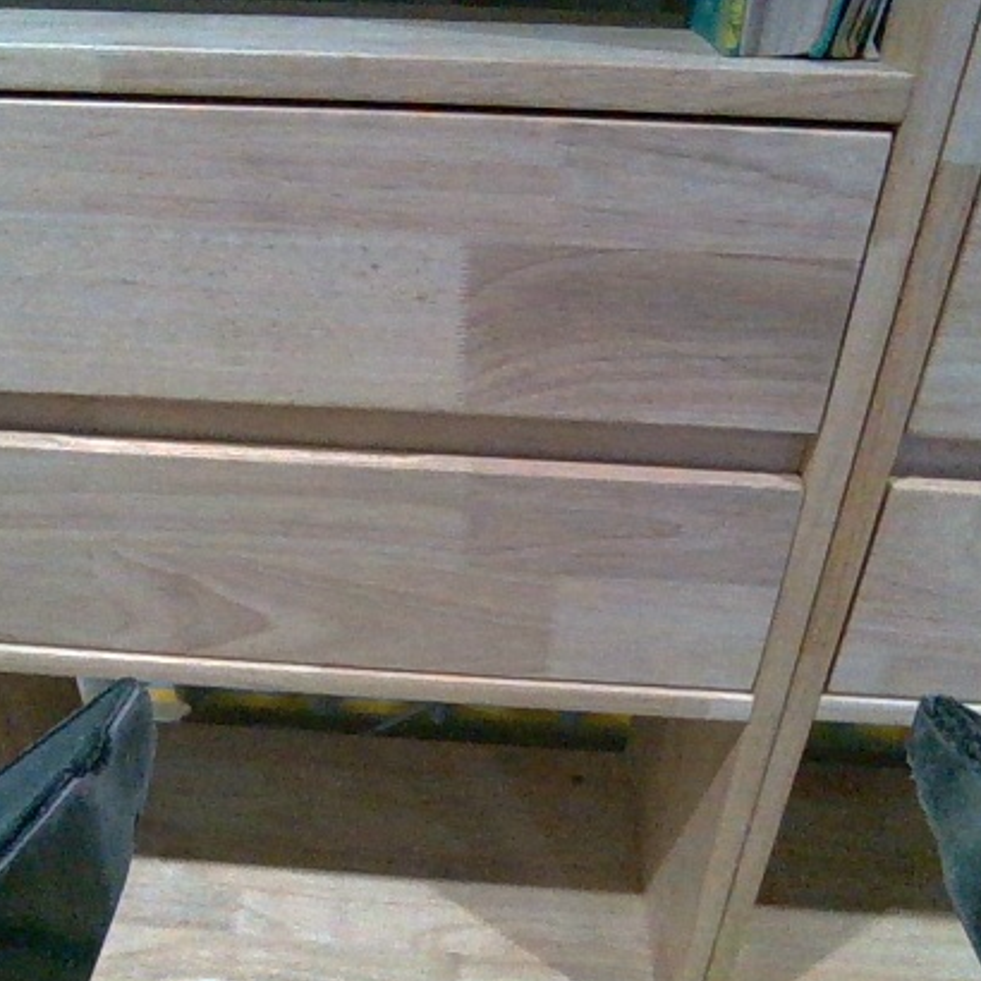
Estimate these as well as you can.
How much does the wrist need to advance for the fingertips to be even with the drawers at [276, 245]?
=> 32.8 cm
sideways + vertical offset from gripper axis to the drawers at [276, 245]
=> 7.9 cm to the left and 3.0 cm down
